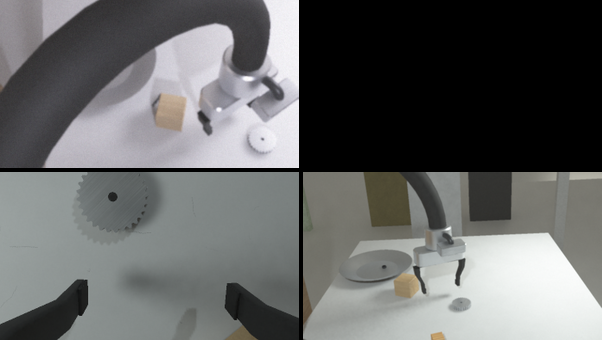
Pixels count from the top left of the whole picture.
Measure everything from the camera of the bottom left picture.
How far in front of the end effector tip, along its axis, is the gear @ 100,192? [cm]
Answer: 1.8 centimetres ahead.
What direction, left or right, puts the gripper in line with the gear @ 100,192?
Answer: Left, no doubt.
